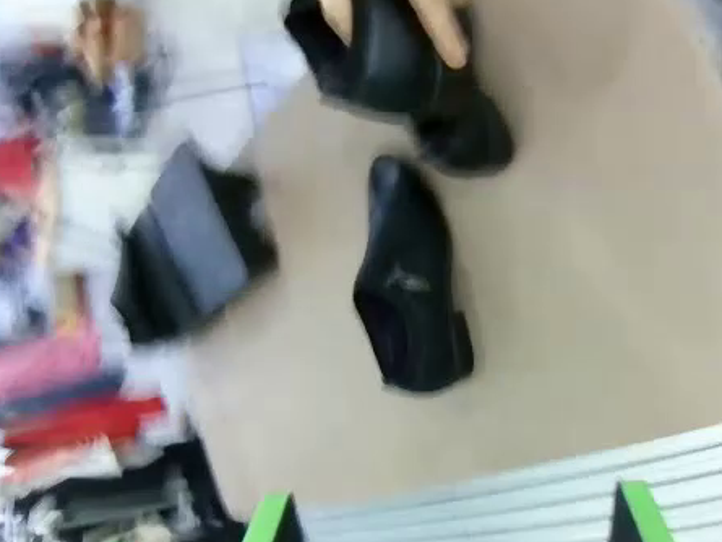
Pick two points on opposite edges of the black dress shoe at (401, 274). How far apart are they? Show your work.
True size ≈ 10.3 cm
Edge pixels: (355, 284), (451, 265)
Size in the image = √((451 - 355)² + (284 - 265)²) = 98 px
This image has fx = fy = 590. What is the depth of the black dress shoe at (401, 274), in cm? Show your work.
Distance from the camera = focal length × true size / size in the image = 590 × 10.3 / 98 = 62.0 cm
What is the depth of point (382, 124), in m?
0.681
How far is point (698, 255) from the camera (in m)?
0.448
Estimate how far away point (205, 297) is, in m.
0.945
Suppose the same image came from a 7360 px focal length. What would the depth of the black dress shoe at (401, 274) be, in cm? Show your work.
Distance from the camera = focal length × true size / size in the image = 7360 × 10.3 / 98 = 773.6 cm
